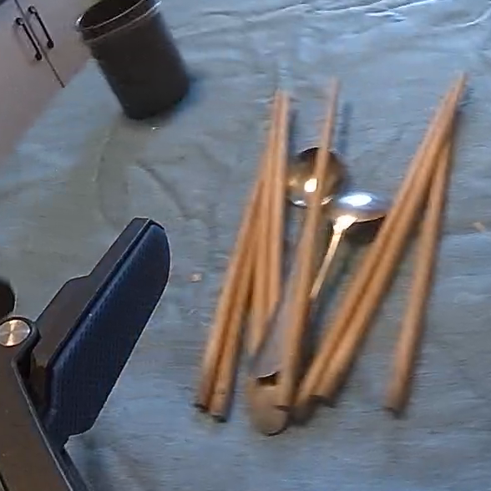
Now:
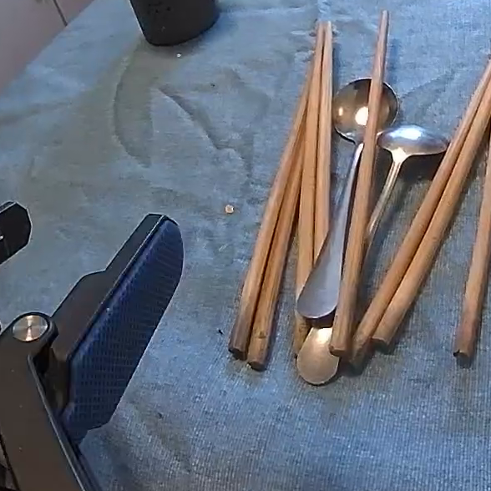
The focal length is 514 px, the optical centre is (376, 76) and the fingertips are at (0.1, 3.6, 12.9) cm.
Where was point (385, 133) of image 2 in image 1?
[331, 201]
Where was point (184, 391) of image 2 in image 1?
[157, 440]
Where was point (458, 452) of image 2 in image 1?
out of view
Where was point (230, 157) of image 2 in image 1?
[196, 227]
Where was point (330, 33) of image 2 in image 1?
[286, 102]
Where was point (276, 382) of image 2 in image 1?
[234, 432]
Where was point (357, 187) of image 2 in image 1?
[303, 255]
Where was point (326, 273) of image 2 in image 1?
[277, 335]
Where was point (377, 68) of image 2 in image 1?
[325, 137]
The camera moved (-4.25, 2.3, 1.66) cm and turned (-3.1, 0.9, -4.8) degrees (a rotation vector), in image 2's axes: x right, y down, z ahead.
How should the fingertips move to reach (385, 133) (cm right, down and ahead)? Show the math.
In image 1: (331, 201)
Lens distortion: small
Without the rotation = (331, 201) rotated by (3.1, -0.9, 4.8) degrees = (314, 168)
Disparity in x = 314 - 385 = -71 px
Pixels from centre = 314 - 376 = -62 px
Depth = (focal length · move right - pixels from centre · move ahead) / disparity = (514 · (-4.25) - (-62) · 1.66) / (-71) = (-2184.5 - (-102.92)) / (-71) = -2081.58 / (-71) = 29.3 cm
Right of the camera = (x - centre x) · depth / focal length = (385 - 376) · 29.3 / 514 = 0.5 cm
Down from the camera = (y - centre y) · depth / focal length = (133 - 76) · 29.3 / 514 = 3.2 cm
Offset = (right, down, depth) - fingertips = (0.5, 3.2, 29.3) - (0.1, 3.6, 12.9) = (0.4, -0.4, 16.4) cm
Would the fingertips close on that exact spot? no
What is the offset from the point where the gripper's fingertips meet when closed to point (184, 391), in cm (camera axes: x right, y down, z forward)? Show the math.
In image 1: (157, 440)
Lens distortion: too large to triangulate
Depth ≈ 18.4 cm
Right of the camera ≈ -8.4 cm
Down from the camera ≈ 13.9 cm
Offset = (right, down, depth) - fingertips = (-8.4, 13.9, 18.4) - (0.1, 3.6, 12.9) = (-8.5, 10.3, 5.5) cm
Would the fingertips close on that exact spot? no
